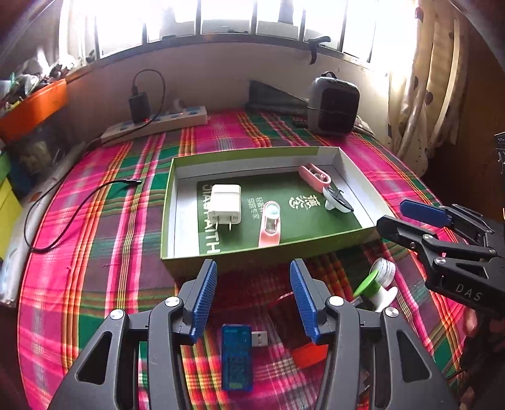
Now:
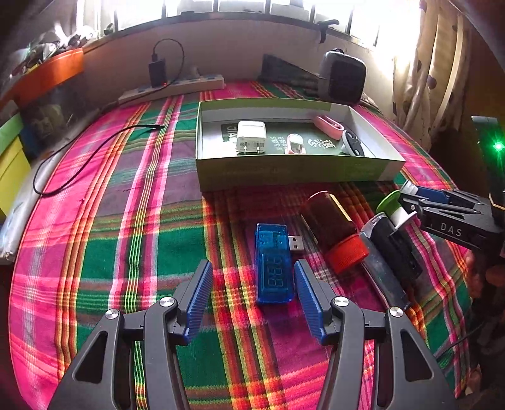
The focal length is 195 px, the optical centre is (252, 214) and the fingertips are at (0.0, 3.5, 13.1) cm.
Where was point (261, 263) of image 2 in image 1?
[225, 362]
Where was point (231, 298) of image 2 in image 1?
[202, 382]
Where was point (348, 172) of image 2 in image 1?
[328, 246]
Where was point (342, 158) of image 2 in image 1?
[319, 239]
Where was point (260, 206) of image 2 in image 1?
[230, 295]
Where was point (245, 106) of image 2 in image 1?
[222, 159]
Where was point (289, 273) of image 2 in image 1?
[250, 370]
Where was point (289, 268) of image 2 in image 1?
[250, 365]
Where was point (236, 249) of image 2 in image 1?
[206, 341]
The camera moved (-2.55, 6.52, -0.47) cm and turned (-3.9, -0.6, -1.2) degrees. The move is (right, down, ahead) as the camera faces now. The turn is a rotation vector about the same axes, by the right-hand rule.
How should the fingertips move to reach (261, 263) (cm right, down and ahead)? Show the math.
In image 1: (225, 362)
Lens distortion: too large to triangulate
Depth: about 11.8 cm
Right of the camera = (x - centre x) * depth / focal length = (261 - 252) * 11.8 / 195 = 0.5 cm
Down from the camera = (y - centre y) * depth / focal length = (263 - 214) * 11.8 / 195 = 3.0 cm
From the fingertips = (right, down, depth) - fingertips = (0.5, 3.0, 11.8) - (0.0, 3.5, 13.1) = (0.5, -0.5, -1.3) cm
Between the fingers? yes
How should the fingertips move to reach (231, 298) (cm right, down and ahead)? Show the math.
In image 1: (202, 382)
Lens distortion: too large to triangulate
Depth: about 11.6 cm
Right of the camera: about -1.3 cm
Down from the camera: about 5.4 cm
From the fingertips = (right, down, depth) - fingertips = (-1.3, 5.4, 11.6) - (0.0, 3.5, 13.1) = (-1.3, 1.9, -1.5) cm
Between the fingers? maybe
